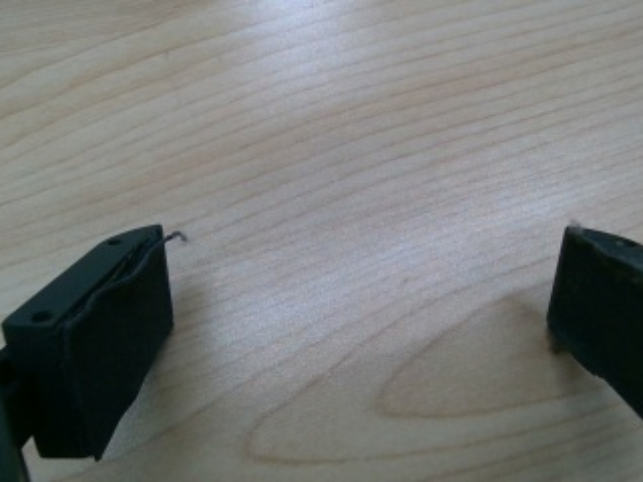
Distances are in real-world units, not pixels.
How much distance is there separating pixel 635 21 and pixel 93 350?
0.18m

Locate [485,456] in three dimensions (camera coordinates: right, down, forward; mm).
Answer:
(33, 43, 87)

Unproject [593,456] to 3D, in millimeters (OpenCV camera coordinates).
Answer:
(54, 43, 87)

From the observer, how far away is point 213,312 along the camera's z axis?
0.10 metres

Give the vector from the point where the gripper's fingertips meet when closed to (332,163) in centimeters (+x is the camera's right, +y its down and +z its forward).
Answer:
(-0.6, -2.7, 0.5)

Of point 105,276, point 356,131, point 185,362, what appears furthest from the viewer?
point 356,131

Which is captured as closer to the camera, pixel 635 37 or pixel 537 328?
pixel 537 328

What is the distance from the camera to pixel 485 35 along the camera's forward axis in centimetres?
14.0

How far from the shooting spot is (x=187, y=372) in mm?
94

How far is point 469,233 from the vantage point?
109 mm

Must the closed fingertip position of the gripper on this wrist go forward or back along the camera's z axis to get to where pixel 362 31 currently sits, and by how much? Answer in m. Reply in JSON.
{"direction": "forward", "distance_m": 0.027}

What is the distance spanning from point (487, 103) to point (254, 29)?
77 mm

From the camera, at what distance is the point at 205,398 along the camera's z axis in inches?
3.60

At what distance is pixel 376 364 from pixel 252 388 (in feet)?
0.09

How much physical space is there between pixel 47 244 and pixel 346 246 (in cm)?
7.5

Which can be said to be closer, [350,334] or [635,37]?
[350,334]

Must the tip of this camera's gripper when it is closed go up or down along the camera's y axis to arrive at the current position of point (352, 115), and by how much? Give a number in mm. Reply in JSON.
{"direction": "up", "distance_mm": 42}

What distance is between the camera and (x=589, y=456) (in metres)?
0.09

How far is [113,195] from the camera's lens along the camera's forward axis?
0.11 m

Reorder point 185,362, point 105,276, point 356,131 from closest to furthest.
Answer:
point 105,276
point 185,362
point 356,131

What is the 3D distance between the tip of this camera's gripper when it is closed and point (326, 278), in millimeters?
12

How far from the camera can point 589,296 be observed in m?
0.08

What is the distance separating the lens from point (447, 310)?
10.0 centimetres

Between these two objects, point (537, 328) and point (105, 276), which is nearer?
point (105, 276)

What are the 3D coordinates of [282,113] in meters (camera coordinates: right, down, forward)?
(-0.011, -0.037, 0.125)

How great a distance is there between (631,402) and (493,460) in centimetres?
2.9

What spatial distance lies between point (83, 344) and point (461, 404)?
0.07m
